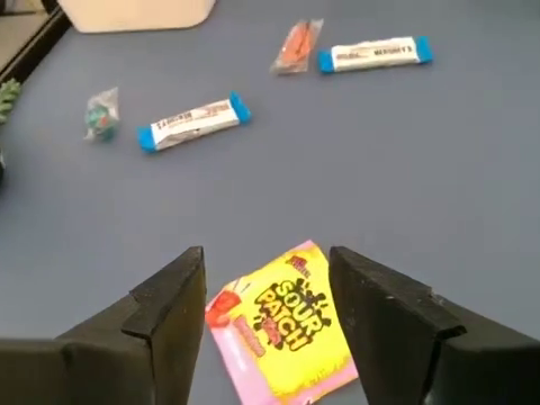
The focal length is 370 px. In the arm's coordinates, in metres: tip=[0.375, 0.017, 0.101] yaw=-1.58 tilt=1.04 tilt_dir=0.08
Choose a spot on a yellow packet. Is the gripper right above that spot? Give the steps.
Yellow packet: pixel (282, 327)
Going straight down, the gripper lands at: (285, 365)
Gap right in the image ≈ 0.000 m
Gap up in the image ≈ 0.019 m
Image right, in the arm's axes = (cos(yaw), sin(yaw)) = (cos(-1.58), sin(-1.58)) = (-0.009, -1.000)
Image up, in the arm's axes = (-sin(yaw), cos(yaw)) = (1.000, -0.009)
Move = gap right × image right + gap up × image up = 0.000 × (-0.009, -1.000) + 0.019 × (1.000, -0.009) = (0.019, 0.000) m
Target = tip + move = (0.375, 0.017) + (0.019, 0.000) = (0.394, 0.017) m
Distance to move = √(0.019² + 0.000²) = 0.019 m
Lined up (within 0.02 m)? 0.019 < 0.02, so yes
